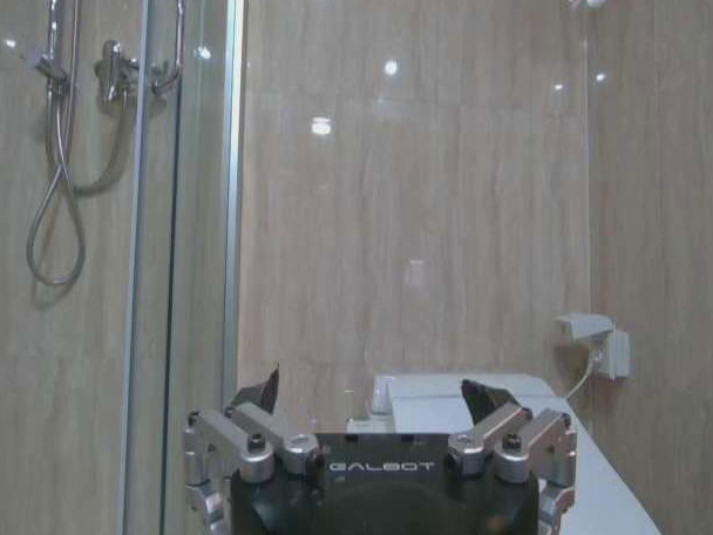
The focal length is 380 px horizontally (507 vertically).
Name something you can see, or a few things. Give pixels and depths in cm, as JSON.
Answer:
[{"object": "lid", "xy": [589, 478], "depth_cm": 61.4}]

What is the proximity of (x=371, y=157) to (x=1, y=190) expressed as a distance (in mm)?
960

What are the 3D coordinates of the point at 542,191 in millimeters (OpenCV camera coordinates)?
(523, -161, 1076)

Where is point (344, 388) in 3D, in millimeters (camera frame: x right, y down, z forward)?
(-35, 232, 970)

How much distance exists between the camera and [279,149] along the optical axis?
1054 mm

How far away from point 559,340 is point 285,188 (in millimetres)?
810

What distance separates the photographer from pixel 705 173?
0.800 metres

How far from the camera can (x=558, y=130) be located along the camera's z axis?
1.101 metres

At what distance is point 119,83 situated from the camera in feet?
3.177

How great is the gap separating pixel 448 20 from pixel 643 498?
1.092 meters

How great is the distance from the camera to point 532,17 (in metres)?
1.149

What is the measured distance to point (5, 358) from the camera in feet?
3.016

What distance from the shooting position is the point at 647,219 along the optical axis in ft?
3.098

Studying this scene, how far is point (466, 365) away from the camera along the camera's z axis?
100.4 cm

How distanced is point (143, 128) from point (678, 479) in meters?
1.194

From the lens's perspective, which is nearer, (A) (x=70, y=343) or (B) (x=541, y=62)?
(A) (x=70, y=343)

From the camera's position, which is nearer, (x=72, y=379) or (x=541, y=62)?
(x=72, y=379)
